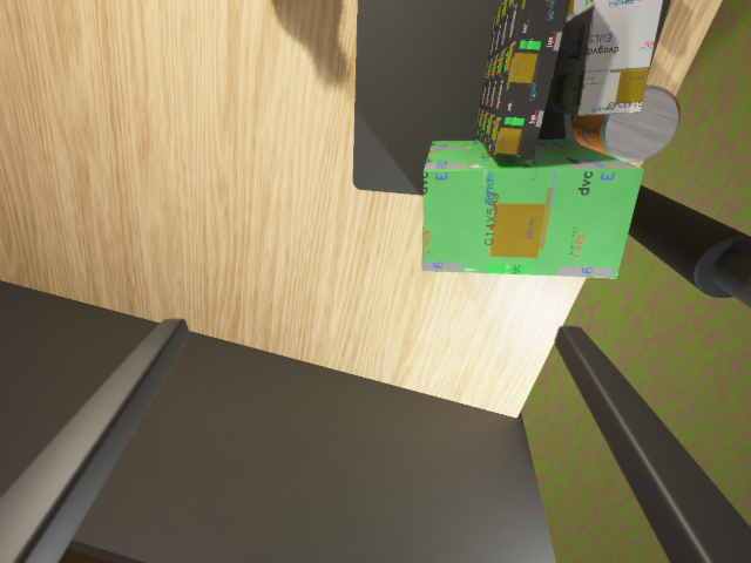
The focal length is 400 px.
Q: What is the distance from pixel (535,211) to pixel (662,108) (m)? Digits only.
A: 0.195
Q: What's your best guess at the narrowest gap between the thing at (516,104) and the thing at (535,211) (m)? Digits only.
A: 0.007
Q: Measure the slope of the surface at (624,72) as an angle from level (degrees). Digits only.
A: 0
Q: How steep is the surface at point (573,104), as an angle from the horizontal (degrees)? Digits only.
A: 90
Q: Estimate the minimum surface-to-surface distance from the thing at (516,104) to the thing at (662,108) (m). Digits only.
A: 0.084
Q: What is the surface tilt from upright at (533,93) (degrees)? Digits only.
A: 90
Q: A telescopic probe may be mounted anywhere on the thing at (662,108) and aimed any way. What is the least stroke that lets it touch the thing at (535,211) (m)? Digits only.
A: 0.010
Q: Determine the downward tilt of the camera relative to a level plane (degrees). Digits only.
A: 63
